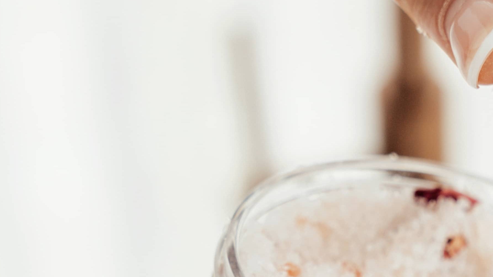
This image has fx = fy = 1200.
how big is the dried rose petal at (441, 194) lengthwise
1.1 cm
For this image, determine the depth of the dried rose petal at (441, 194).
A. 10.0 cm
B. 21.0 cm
B
